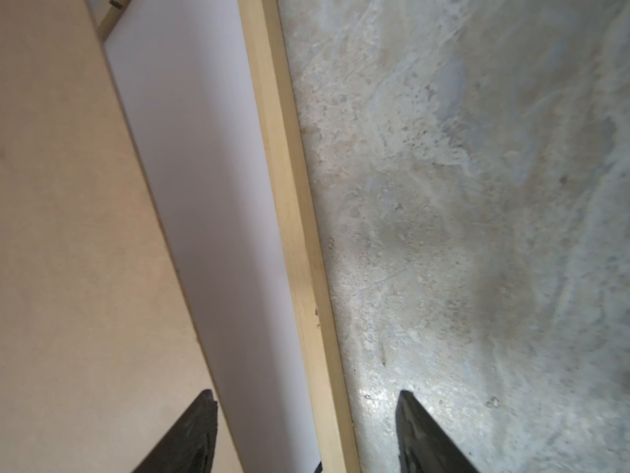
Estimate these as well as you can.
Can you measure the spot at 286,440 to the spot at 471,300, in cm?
14.3 centimetres
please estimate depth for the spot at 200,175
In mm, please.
193 millimetres
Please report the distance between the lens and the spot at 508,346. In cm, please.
10.5 centimetres
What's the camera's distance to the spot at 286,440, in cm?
16.7 centimetres
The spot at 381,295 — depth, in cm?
13.0 centimetres
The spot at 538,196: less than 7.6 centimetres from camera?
no
